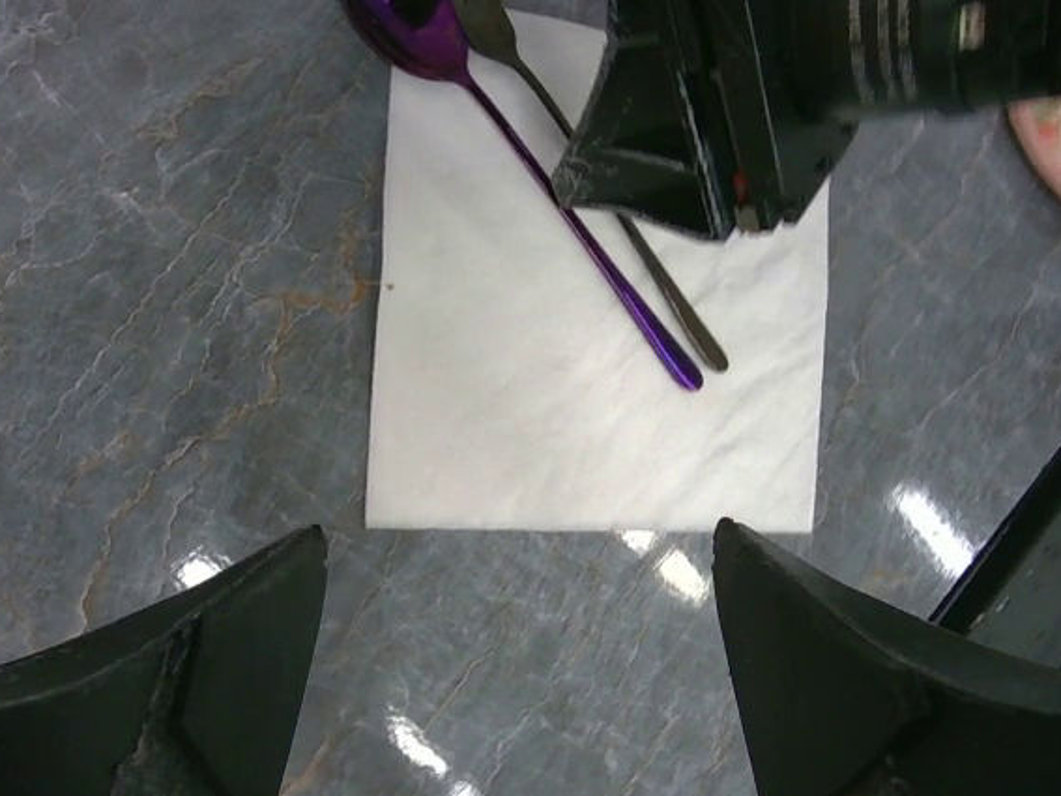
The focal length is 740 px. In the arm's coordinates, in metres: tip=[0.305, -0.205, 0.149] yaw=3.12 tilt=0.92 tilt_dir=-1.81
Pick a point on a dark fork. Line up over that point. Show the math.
Dark fork: pixel (500, 36)
Going straight down, the gripper lands at: (422, 505)
Error right in the image ≈ 0.030 m
Error up in the image ≈ 0.184 m
Image right, in the arm's axes = (cos(yaw), sin(yaw)) = (cos(3.12), sin(3.12)) = (-1.000, 0.022)
Image up, in the arm's axes = (-sin(yaw), cos(yaw)) = (-0.022, -1.000)
Move = error right × image right + error up × image up = 0.030 × (-1.000, 0.022) + 0.184 × (-0.022, -1.000) = (-0.034, -0.183) m
Target = tip + move = (0.305, -0.205) + (-0.034, -0.183) = (0.271, -0.388) m
Distance to move = √((-0.034)² + (-0.183)²) = 0.186 m
Already lined up (within 0.02 m)? 0.186 ≥ 0.02, so no
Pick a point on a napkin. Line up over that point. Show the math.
Napkin: pixel (528, 412)
Going straight down, the gripper lands at: (422, 505)
Error right in the image ≈ 0.043 m
Error up in the image ≈ 0.037 m
Image right, in the arm's axes = (cos(yaw), sin(yaw)) = (cos(3.12), sin(3.12)) = (-1.000, 0.022)
Image up, in the arm's axes = (-sin(yaw), cos(yaw)) = (-0.022, -1.000)
Move = error right × image right + error up × image up = 0.043 × (-1.000, 0.022) + 0.037 × (-0.022, -1.000) = (-0.044, -0.036) m
Target = tip + move = (0.305, -0.205) + (-0.044, -0.036) = (0.261, -0.241) m
Distance to move = √((-0.044)² + (-0.036)²) = 0.057 m
Already lined up (within 0.02 m)? 0.057 ≥ 0.02, so no
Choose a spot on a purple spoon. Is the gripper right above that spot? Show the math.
Purple spoon: pixel (416, 36)
Going straight down, the gripper lands at: (422, 505)
Error right in the image ≈ -0.005 m
Error up in the image ≈ 0.170 m
Image right, in the arm's axes = (cos(yaw), sin(yaw)) = (cos(3.12), sin(3.12)) = (-1.000, 0.022)
Image up, in the arm's axes = (-sin(yaw), cos(yaw)) = (-0.022, -1.000)
Move = error right × image right + error up × image up = -0.005 × (-1.000, 0.022) + 0.170 × (-0.022, -1.000) = (0.001, -0.170) m
Target = tip + move = (0.305, -0.205) + (0.001, -0.170) = (0.306, -0.375) m
Distance to move = √(0.001² + (-0.170)²) = 0.170 m
Lined up (within 0.02 m)? 0.170 ≥ 0.02, so no
